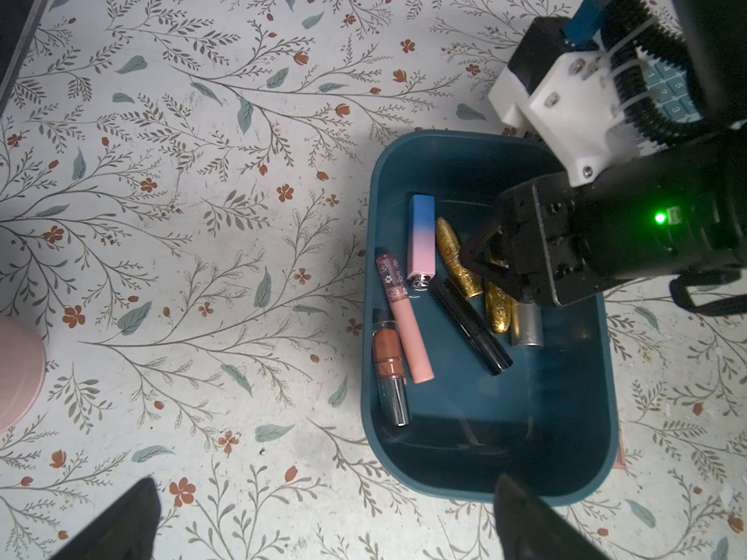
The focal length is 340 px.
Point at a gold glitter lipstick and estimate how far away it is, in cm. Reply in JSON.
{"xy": [450, 258], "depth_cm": 29.0}
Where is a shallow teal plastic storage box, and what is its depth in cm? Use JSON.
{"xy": [530, 422], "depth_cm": 27.3}
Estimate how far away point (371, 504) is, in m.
0.26
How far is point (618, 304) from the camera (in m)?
0.30
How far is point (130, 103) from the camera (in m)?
0.34
